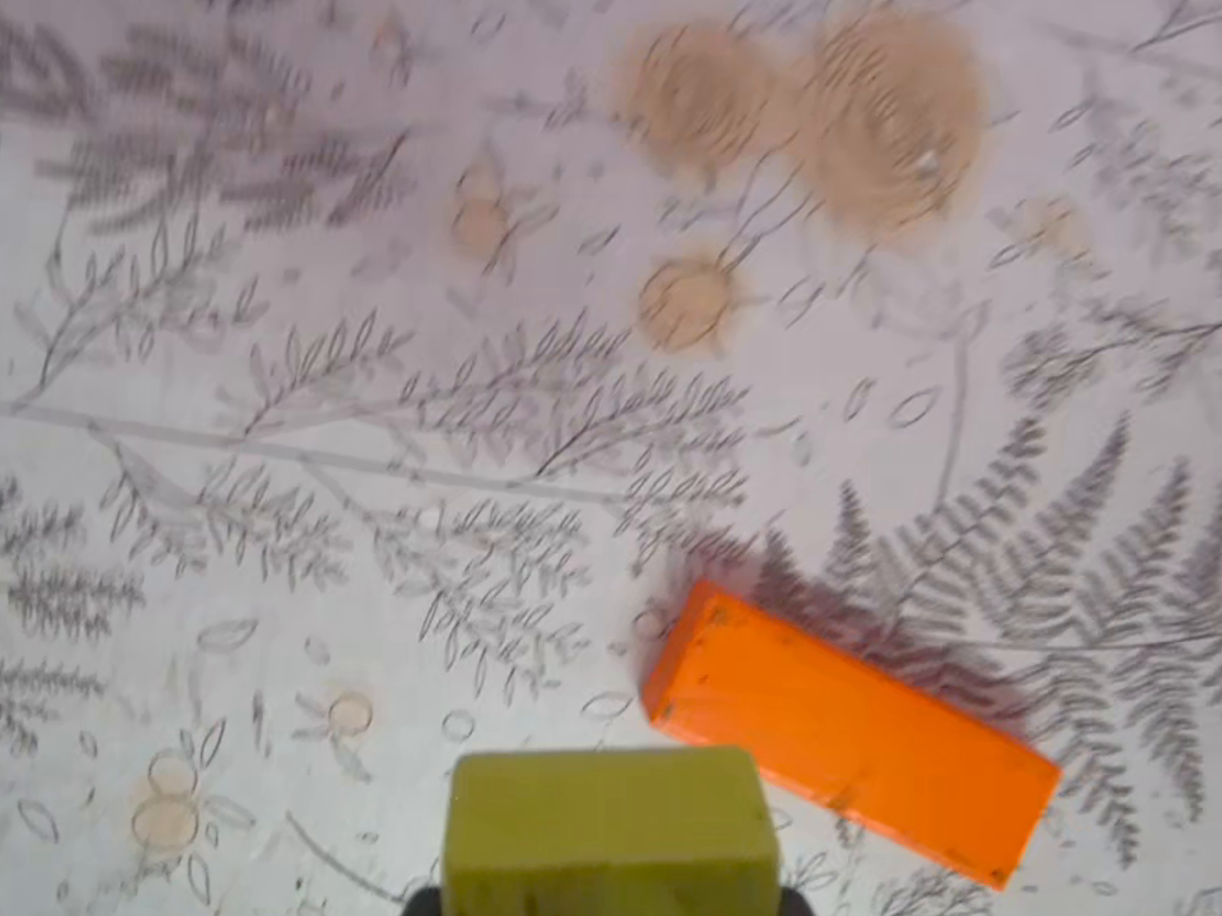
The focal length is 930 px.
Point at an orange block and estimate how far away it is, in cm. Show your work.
Location: (837, 731)
Edge pixels: (666, 646), (1033, 829)
Span in pixels = √((1033 - 666)² + (829 - 646)²) = 410 px
True span ≈ 8.9 cm
Distance = focal length × true span / span in pixels = 930 × 8.9 / 410 = 20.2 cm
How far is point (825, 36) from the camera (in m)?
0.189
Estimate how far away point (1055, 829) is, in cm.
21.4
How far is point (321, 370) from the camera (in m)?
0.182
